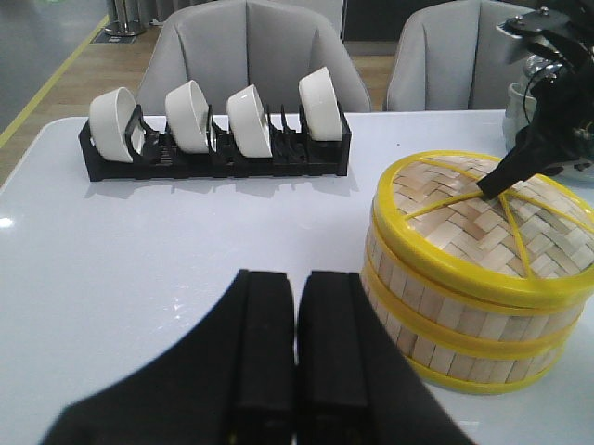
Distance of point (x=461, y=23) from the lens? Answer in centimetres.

105.2

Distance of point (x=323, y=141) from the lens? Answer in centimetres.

73.4

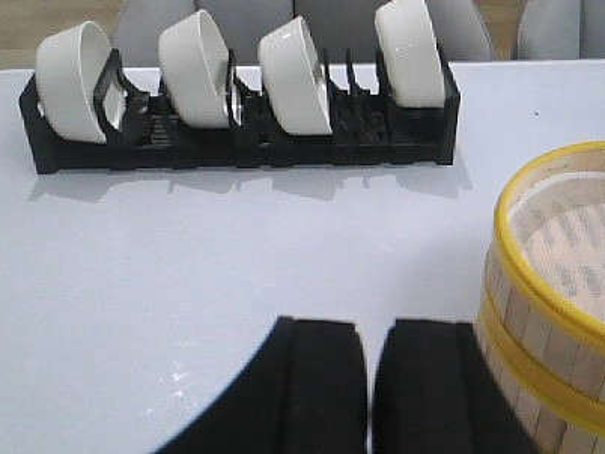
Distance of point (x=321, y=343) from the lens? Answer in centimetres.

10.7

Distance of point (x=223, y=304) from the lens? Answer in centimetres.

58.6

